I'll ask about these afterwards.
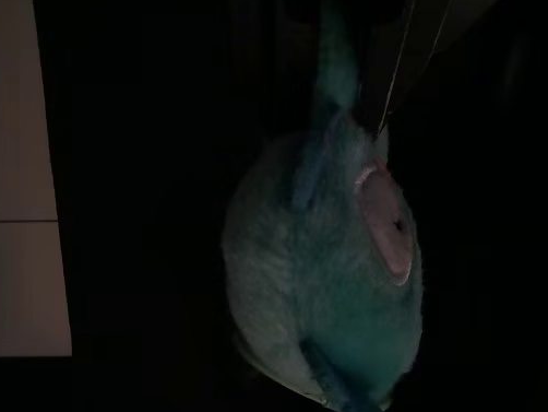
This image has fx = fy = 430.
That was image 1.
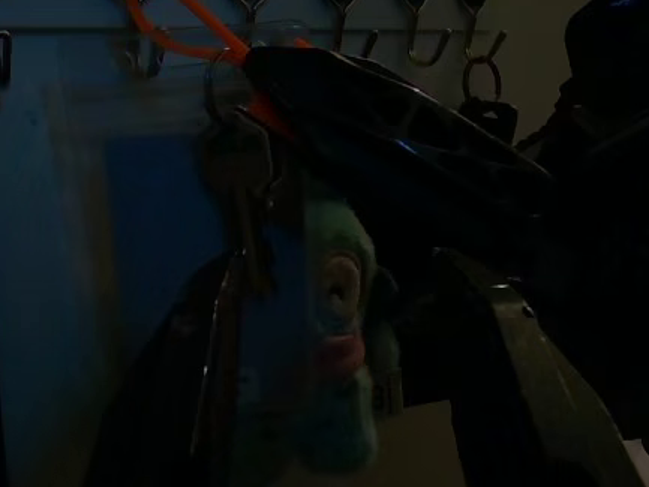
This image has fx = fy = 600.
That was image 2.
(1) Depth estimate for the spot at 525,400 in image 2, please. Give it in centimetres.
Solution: About 7.6cm.
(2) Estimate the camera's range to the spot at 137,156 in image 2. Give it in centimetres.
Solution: I'd estimate 18.5cm.
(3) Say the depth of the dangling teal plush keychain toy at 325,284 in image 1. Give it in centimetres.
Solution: I'd estimate 7.1cm.
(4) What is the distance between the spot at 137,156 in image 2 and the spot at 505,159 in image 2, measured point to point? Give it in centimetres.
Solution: It's about 11.0cm.
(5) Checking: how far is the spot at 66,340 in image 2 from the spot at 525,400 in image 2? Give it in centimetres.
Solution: Approximately 14.3cm.
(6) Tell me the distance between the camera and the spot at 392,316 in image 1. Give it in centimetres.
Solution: 7.7cm, roughly.
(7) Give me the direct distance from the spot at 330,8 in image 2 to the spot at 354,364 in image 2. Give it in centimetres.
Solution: Around 13.5cm, point to point.
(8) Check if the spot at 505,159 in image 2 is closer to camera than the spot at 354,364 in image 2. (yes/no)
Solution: Yes
